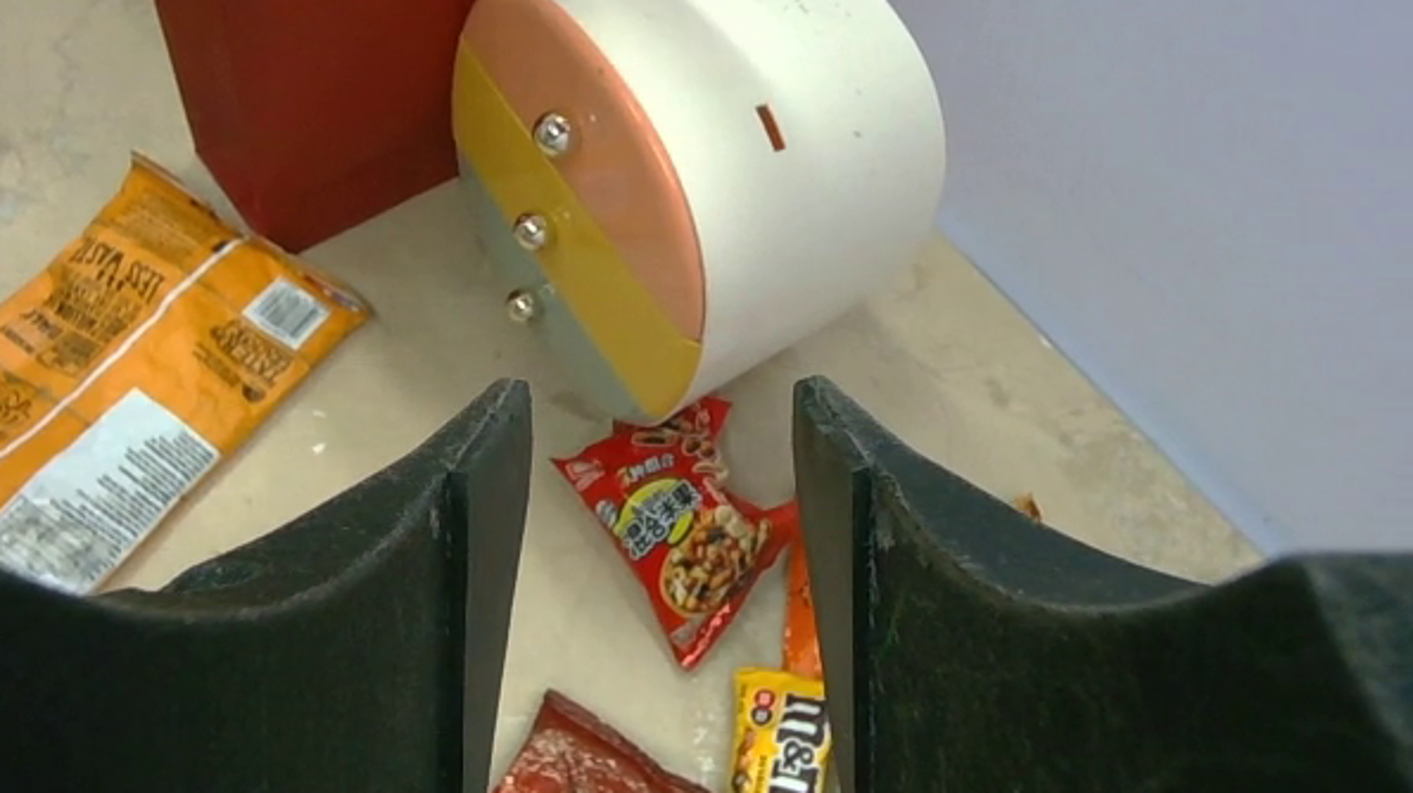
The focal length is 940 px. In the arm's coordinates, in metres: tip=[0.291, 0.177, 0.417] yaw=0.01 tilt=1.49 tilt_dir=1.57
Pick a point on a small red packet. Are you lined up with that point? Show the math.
Small red packet: at (697, 544)
Going straight down, the gripper lands at: (512, 751)
Error right in the picture ≈ 0.089 m
Error up in the picture ≈ 0.102 m
Picture right, in the arm's axes = (cos(yaw), sin(yaw)) = (cos(0.01), sin(0.01)) = (1.000, 0.010)
Picture up, in the arm's axes = (-sin(yaw), cos(yaw)) = (-0.010, 1.000)
Move = error right × picture right + error up × picture up = 0.089 × (1.000, 0.010) + 0.102 × (-0.010, 1.000) = (0.088, 0.103) m
New position = tip + move = (0.291, 0.177) + (0.088, 0.103) = (0.379, 0.280) m
Distance to move = √(0.088² + 0.103²) = 0.135 m
Lined up (within 0.02 m)? 0.135 ≥ 0.02, so no
